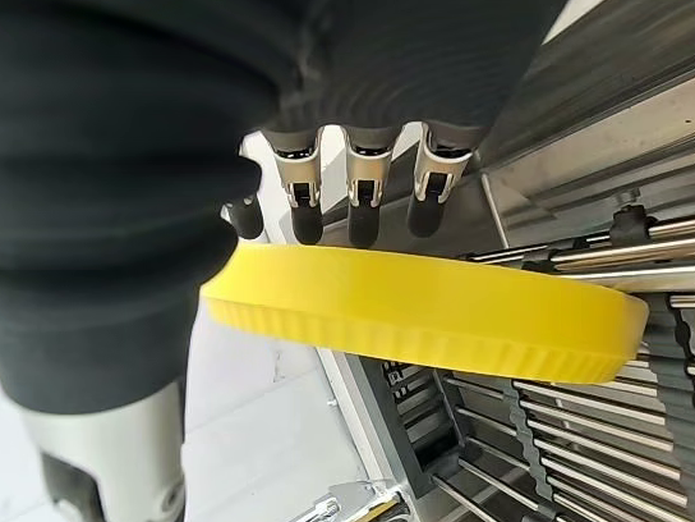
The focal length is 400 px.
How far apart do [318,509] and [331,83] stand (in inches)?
20.33

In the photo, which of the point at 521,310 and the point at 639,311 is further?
the point at 639,311

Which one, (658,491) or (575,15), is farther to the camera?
(658,491)

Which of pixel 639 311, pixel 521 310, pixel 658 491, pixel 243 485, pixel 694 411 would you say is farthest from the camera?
pixel 243 485

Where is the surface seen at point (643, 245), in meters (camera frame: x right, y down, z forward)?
(0.107, -0.005, 0.152)

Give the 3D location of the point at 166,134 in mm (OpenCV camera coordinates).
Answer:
(-22, -15, 48)

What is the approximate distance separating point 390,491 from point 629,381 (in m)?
0.29

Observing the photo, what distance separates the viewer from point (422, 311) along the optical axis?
0.11 m

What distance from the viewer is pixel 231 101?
0.05m

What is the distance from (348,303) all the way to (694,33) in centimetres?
12.7

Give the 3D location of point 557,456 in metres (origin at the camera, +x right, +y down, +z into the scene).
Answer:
(0.153, 0.142, 0.291)

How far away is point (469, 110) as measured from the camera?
8.5 cm

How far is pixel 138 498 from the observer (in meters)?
0.07

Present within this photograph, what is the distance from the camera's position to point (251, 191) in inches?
2.62

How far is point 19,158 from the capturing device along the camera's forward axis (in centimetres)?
4.0

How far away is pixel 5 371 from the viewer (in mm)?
52

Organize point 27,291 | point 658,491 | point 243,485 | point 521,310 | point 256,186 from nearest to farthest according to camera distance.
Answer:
point 27,291, point 256,186, point 521,310, point 658,491, point 243,485

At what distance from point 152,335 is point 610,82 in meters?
0.17

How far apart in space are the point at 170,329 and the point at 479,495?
398 millimetres

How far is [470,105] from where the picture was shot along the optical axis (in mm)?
83

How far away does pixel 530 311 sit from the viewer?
4.35 inches

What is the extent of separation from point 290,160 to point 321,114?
0.06 m

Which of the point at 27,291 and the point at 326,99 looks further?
the point at 326,99
